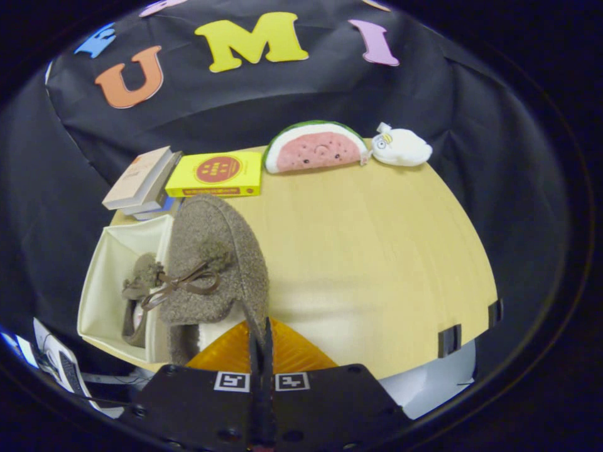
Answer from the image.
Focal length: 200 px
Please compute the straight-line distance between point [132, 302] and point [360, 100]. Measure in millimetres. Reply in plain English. The 3D distance between point [132, 302] and point [360, 100] comes to 1071 mm.
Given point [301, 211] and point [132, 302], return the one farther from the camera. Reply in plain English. Between point [301, 211] and point [132, 302], the object deeper in the scene is point [301, 211].
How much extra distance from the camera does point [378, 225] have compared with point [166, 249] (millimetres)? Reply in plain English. The range offset of point [378, 225] beyond point [166, 249] is 209 mm.
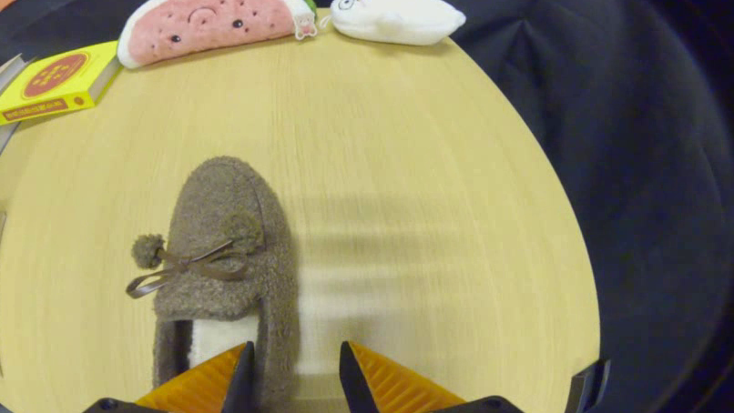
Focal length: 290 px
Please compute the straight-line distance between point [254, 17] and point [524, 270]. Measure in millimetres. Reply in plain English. The 3D distance between point [254, 17] and point [524, 270] comes to 478 mm.
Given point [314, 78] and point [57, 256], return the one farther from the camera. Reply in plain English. Between point [314, 78] and point [57, 256], the object deeper in the scene is point [314, 78].
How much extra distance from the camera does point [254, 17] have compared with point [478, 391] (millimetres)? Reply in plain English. The range offset of point [254, 17] beyond point [478, 391] is 131 mm.
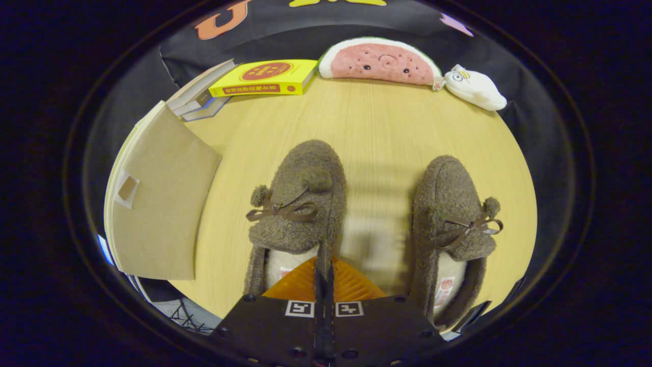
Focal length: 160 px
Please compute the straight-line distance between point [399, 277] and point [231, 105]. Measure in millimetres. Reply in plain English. The 3D distance between point [399, 277] and point [231, 105] comes to 521 mm.
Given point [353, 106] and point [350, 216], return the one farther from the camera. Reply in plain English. Between point [353, 106] and point [350, 216], the object deeper in the scene is point [353, 106].
